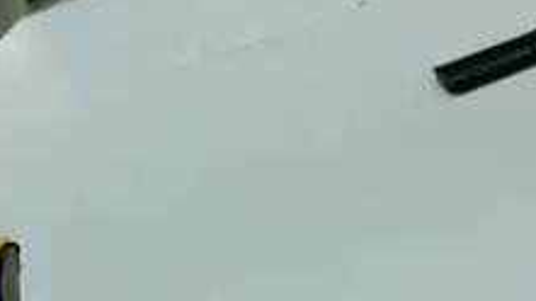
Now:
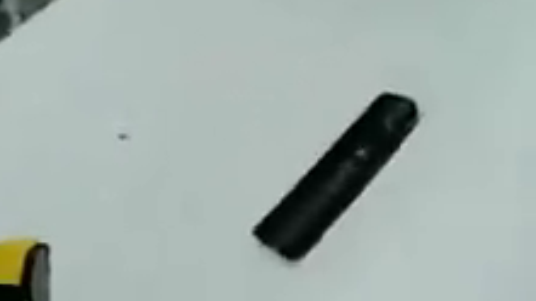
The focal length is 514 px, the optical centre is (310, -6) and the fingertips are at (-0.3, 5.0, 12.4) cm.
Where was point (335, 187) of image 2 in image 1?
[509, 60]
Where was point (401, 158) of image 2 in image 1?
out of view
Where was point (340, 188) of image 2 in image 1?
[513, 61]
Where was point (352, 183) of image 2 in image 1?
[524, 61]
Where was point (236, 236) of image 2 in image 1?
[416, 71]
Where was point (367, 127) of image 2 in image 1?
out of view
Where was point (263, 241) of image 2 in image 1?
[438, 77]
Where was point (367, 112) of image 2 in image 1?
out of view
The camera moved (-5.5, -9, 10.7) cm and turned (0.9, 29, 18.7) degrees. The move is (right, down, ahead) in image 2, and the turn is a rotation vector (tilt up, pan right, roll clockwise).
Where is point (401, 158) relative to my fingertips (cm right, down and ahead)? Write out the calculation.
Match in image 1: out of view, so can't triangulate
Depth ≈ 34.2 cm
Right of the camera ≈ 6.3 cm
Down from the camera ≈ 11.4 cm
Offset = (right, down, depth) - fingertips = (6.3, 11.4, 34.2) - (-0.3, 5.0, 12.4) = (6.6, 6.4, 21.8) cm
Would closing now pinch that exact spot? no
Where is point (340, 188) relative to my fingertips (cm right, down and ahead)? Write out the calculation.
Match in image 1: (513, 61)
Lens distortion: too large to triangulate
Depth ≈ 32.9 cm
Right of the camera ≈ 2.0 cm
Down from the camera ≈ 13.0 cm
Offset = (right, down, depth) - fingertips = (2.0, 13.0, 32.9) - (-0.3, 5.0, 12.4) = (2.3, 8.0, 20.5) cm
Would closing now pinch that exact spot? no
